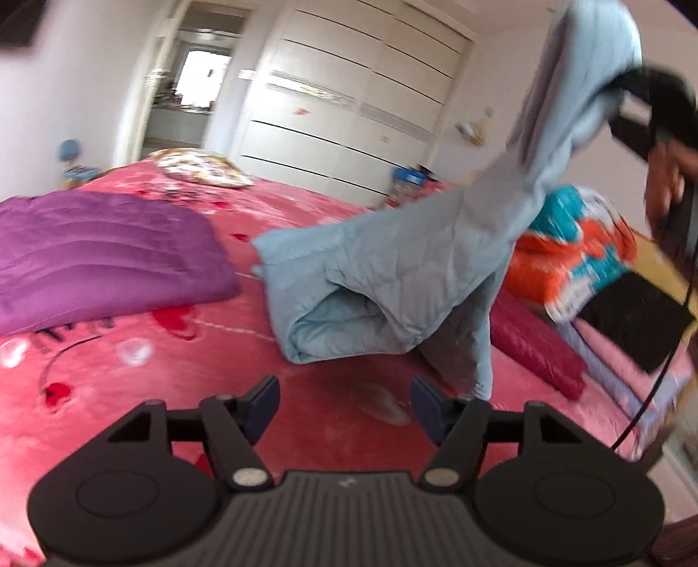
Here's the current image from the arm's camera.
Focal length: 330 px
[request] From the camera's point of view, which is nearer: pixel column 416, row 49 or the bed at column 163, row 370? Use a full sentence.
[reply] Of pixel column 416, row 49 and the bed at column 163, row 370, the shallower in depth is the bed at column 163, row 370.
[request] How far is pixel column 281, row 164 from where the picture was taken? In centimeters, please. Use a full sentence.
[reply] In camera coordinates, pixel column 281, row 164 has a depth of 230.6 cm.
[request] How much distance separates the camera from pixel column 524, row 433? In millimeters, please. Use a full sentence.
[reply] Pixel column 524, row 433 lies at roughly 72 mm from the camera.
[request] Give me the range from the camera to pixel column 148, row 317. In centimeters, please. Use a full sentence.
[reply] The distance from the camera to pixel column 148, row 317 is 37.1 cm.
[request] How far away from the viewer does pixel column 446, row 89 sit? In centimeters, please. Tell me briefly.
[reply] Pixel column 446, row 89 sits 226.3 cm from the camera.
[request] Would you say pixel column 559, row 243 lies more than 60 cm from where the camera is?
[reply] yes
